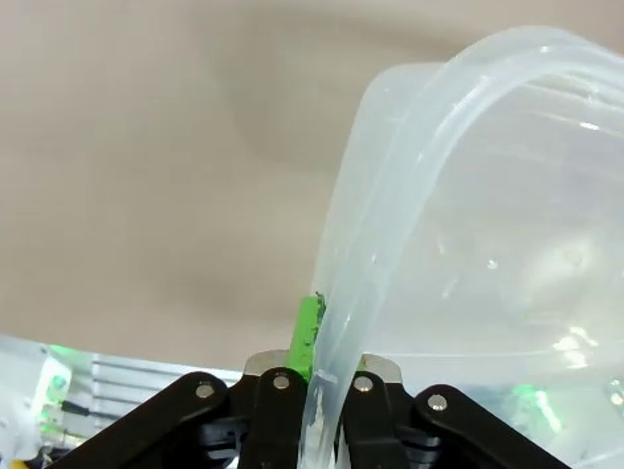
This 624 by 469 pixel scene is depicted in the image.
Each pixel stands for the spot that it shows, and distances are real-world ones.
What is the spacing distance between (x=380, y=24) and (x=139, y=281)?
9.34 inches

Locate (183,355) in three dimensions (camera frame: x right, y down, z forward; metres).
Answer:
(-0.100, 0.096, 0.360)

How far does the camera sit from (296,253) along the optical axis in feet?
1.10

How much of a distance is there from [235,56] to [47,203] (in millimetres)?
158

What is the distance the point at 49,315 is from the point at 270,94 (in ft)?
0.76

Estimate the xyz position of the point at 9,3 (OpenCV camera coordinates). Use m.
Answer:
(-0.183, -0.138, 0.226)

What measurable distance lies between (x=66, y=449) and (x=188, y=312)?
0.34m

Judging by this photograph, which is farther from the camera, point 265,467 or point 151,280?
point 151,280

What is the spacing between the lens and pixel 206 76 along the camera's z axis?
0.27 meters

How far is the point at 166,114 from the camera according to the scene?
0.911ft

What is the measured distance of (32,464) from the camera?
0.53m

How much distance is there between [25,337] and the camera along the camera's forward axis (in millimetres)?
328

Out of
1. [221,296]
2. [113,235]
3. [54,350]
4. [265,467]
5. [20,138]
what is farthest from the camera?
[54,350]

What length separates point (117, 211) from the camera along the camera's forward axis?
299 millimetres

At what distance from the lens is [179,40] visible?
0.26m

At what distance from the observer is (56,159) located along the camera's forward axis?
0.28m

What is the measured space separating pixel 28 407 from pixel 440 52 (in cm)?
49.8

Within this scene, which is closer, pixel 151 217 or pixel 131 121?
pixel 131 121

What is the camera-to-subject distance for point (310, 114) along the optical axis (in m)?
0.29

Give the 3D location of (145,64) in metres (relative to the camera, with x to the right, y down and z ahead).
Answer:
(-0.099, -0.101, 0.261)

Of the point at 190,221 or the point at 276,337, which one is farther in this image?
the point at 276,337

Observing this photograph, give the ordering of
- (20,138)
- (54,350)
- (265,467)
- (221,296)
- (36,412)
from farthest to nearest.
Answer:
(54,350), (36,412), (221,296), (20,138), (265,467)

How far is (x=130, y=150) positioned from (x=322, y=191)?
0.13 m
